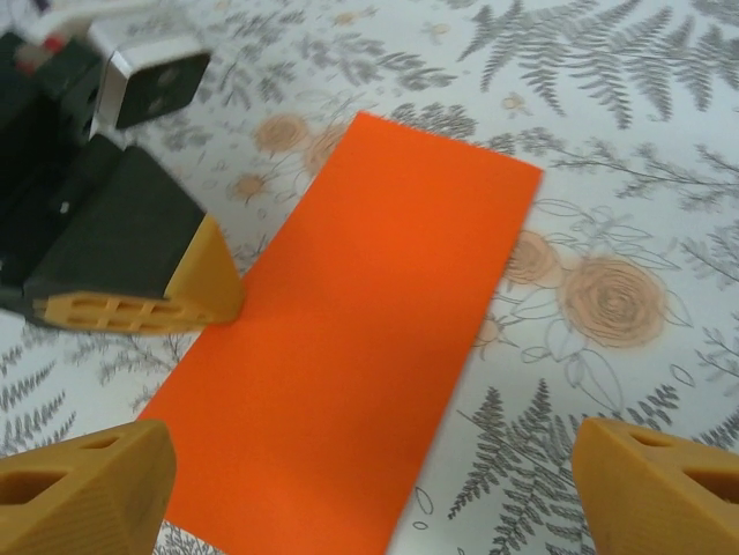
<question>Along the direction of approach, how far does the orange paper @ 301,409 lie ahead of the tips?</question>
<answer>0.072 m.</answer>
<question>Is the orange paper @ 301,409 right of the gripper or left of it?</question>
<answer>Left.</answer>
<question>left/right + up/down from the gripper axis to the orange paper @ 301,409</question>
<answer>Left by 0.028 m, down by 0.057 m.</answer>
